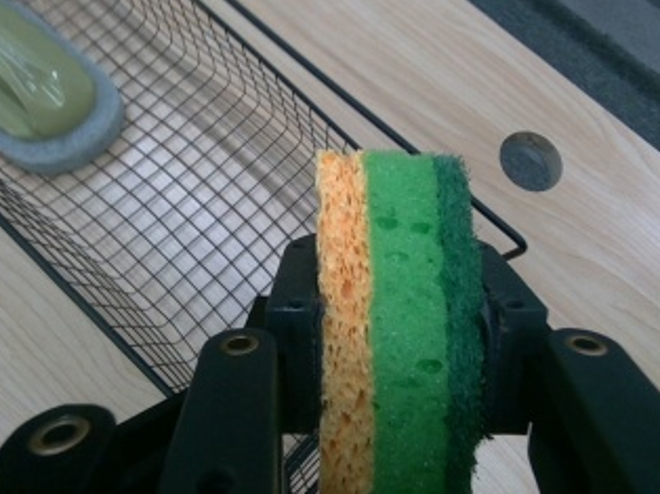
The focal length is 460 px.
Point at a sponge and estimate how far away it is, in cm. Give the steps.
Location: (400, 278)
Opposite edges: (323, 322), (476, 320)
Size in pixels = sqrt((476 - 323)^2 + (322 - 320)^2) = 153 px
Real size ≈ 2.6 cm
Depth = focal length * real size / size in pixels = 460 * 2.6 / 153 = 7.8 cm
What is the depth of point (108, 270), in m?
0.272
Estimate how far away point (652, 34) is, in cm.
120.3
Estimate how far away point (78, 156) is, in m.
0.273
